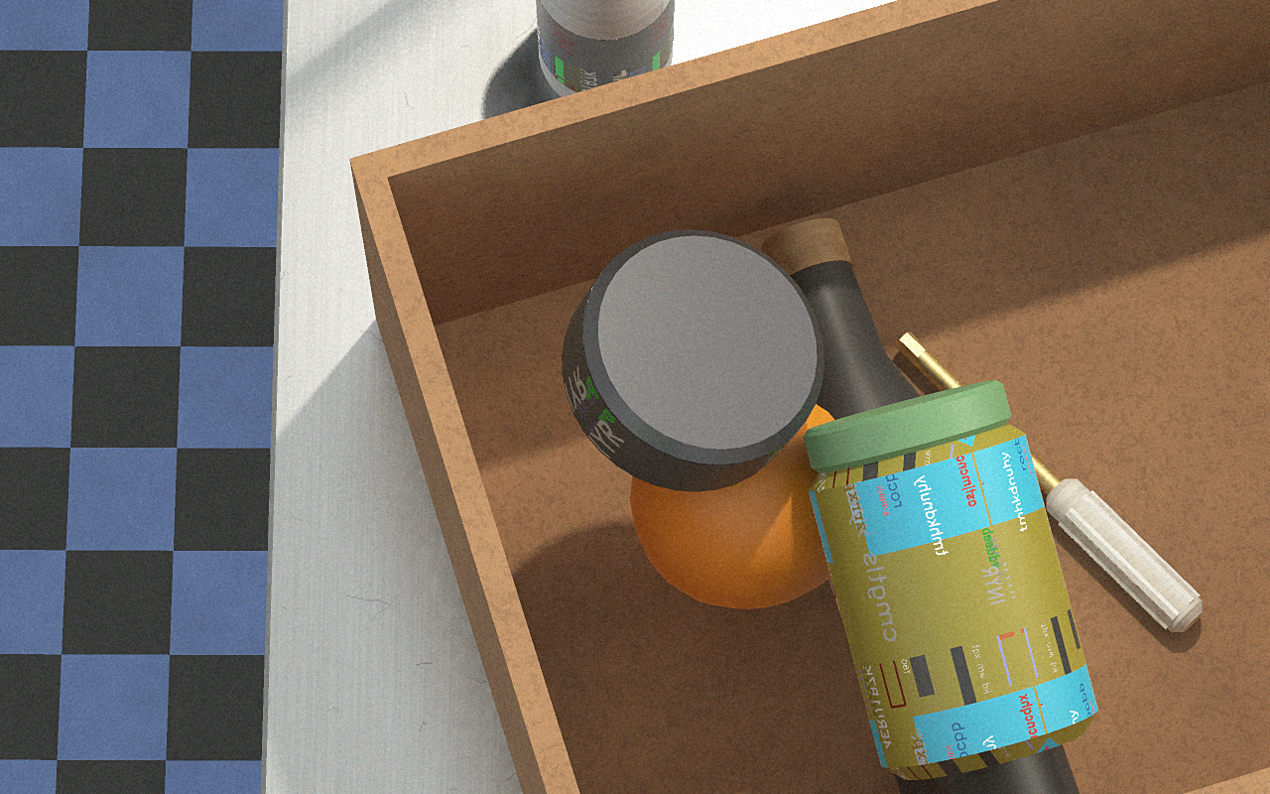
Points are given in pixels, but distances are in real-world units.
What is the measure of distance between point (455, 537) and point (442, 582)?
94mm

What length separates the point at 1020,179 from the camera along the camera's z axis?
5.621 feet

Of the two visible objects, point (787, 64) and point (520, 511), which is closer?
point (787, 64)

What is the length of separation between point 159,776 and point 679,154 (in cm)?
89.0

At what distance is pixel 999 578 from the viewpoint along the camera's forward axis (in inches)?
59.39

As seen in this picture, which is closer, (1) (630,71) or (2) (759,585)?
(2) (759,585)

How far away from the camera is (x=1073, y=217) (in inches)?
67.27

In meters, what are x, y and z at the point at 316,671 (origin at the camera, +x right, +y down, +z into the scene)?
(-0.116, 0.100, 1.659)

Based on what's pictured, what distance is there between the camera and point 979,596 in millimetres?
1506

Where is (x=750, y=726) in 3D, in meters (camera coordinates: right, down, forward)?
(0.042, 0.119, 1.650)

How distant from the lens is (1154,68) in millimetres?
1672

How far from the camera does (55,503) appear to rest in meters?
2.45

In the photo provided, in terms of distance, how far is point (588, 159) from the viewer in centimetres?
157.9

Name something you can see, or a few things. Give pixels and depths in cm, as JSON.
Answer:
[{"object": "jar", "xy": [949, 583], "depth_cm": 150.5}, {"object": "can", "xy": [693, 360], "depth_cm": 152.5}]

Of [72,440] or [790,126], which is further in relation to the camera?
[72,440]

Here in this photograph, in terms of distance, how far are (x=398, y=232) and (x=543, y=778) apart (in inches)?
7.62

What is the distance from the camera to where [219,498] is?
2.45 m

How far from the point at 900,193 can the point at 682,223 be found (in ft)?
0.30
